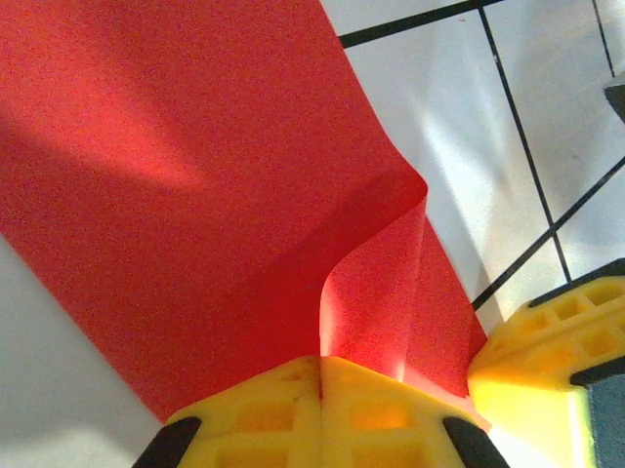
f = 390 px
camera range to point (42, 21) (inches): 3.0
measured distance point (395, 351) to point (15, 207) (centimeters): 10.3
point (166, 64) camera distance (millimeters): 89
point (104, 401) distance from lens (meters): 0.079
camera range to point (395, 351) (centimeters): 11.9
